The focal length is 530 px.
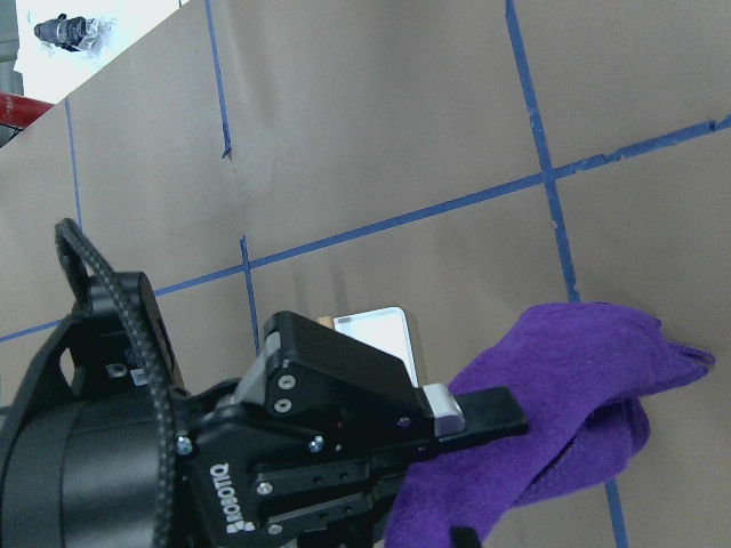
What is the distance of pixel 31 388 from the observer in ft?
0.610

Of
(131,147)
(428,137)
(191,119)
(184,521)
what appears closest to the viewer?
(184,521)

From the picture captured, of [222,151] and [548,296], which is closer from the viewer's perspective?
[548,296]

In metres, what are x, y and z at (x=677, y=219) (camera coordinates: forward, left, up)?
(0.421, -0.248, 0.042)

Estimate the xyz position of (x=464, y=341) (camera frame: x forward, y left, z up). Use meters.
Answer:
(0.528, -0.097, -0.070)

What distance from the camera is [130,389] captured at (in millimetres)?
226

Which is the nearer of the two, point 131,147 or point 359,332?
point 359,332

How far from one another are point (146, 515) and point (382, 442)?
3.19 inches

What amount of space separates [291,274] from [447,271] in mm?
214

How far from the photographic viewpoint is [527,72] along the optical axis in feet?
1.601

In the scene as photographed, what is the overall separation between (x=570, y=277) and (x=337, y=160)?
0.294 meters

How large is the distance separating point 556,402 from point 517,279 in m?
0.258

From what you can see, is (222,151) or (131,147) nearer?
(222,151)

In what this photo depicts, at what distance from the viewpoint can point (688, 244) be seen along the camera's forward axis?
0.417 m

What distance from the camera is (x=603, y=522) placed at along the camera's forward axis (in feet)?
1.493

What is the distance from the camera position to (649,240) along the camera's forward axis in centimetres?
43.3

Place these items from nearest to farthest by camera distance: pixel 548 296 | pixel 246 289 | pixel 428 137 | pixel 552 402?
pixel 552 402 < pixel 548 296 < pixel 428 137 < pixel 246 289

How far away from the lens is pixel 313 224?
638mm

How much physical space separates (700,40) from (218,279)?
60.2cm

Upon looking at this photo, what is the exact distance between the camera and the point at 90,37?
104.0 cm

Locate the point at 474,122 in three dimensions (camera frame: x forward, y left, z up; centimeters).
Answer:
(51.9, -10.6, 14.7)

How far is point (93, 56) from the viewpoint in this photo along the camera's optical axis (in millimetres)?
1044

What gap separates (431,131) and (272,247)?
25.6cm
